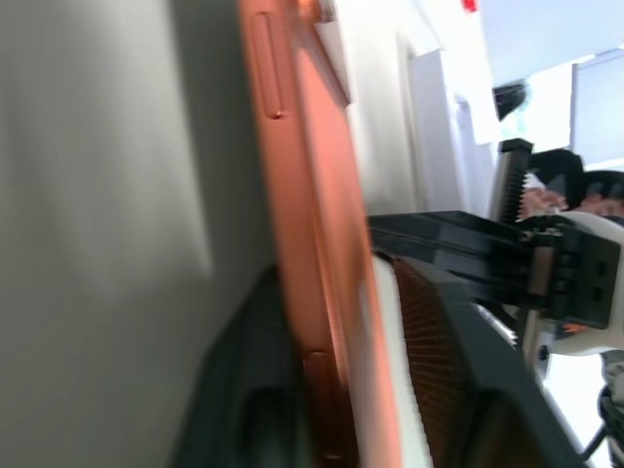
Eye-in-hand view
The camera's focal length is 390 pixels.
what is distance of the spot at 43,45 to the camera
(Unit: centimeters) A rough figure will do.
Approx. 7 cm

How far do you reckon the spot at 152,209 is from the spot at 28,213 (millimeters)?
Approx. 21 mm

